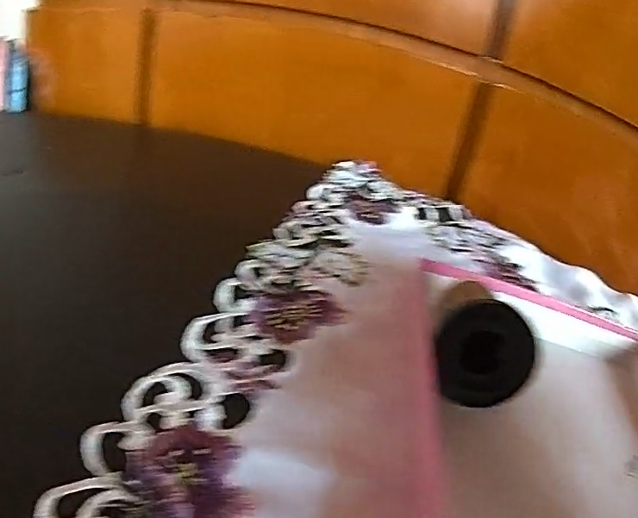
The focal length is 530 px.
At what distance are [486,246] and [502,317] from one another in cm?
22.6

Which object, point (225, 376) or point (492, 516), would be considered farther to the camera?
point (225, 376)

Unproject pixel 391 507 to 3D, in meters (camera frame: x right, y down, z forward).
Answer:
(0.032, 0.100, 0.200)

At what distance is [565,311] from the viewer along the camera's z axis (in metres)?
0.34

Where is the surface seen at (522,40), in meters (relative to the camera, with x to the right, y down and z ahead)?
(0.210, -0.239, 0.491)

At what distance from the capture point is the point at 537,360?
0.834 ft

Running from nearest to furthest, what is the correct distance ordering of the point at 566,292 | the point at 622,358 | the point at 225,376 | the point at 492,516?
1. the point at 492,516
2. the point at 225,376
3. the point at 622,358
4. the point at 566,292

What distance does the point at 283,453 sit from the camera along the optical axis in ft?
0.70

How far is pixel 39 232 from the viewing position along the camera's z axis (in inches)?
13.98

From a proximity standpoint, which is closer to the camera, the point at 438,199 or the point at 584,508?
the point at 584,508

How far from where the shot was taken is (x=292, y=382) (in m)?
0.26

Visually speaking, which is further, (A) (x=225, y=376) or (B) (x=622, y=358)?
(B) (x=622, y=358)

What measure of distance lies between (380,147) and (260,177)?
0.507 ft

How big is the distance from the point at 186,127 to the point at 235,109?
0.234 ft

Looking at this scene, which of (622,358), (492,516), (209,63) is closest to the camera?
(492,516)

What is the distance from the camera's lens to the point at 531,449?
24.7cm

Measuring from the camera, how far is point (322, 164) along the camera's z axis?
2.013 feet

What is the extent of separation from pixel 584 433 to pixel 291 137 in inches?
17.84

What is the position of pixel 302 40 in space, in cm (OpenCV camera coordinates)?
(-1.0, -24.8, 56.2)

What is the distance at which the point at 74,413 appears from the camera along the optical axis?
0.689 feet

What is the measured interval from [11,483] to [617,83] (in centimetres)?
59.9

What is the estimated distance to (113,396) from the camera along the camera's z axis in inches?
8.84

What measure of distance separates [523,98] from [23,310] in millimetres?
495
